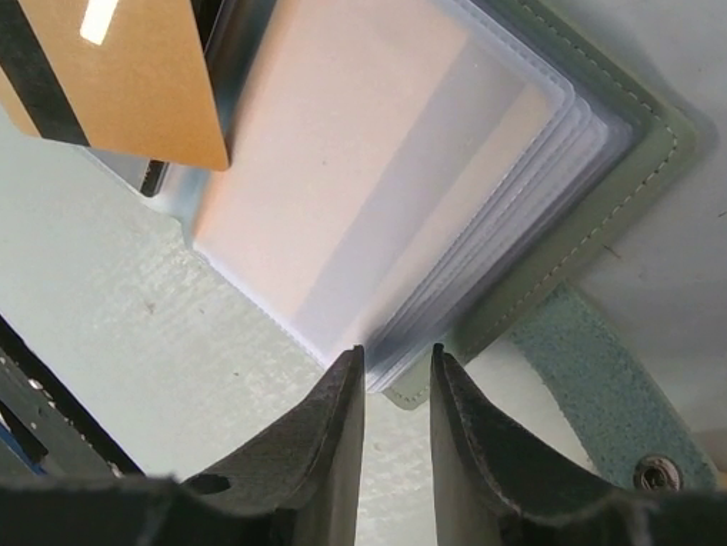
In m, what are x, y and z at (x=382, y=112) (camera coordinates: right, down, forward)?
(0.004, -0.031, 0.119)

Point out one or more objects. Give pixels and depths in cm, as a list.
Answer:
- gold card (100, 56): 13.1 cm
- card holder (634, 120): 10.5 cm

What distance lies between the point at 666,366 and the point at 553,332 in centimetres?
2.6

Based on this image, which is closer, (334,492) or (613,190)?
(334,492)

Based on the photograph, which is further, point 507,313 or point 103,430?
point 103,430

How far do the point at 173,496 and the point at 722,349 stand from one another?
0.123 metres

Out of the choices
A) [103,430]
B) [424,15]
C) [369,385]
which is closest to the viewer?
[424,15]

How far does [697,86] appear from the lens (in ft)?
0.339

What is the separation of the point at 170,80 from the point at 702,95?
0.335 feet

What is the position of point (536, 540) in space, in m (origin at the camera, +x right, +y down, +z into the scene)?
(0.012, 0.019, 0.041)

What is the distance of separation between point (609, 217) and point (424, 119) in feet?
0.133

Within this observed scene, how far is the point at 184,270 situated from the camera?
0.191m

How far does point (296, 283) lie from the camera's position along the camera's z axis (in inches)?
5.91

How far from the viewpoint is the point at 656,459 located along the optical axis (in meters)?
0.113

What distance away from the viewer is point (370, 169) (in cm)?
12.5

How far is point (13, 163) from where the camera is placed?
0.676 ft

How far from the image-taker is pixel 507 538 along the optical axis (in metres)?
0.046

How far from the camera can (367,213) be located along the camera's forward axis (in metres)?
0.130
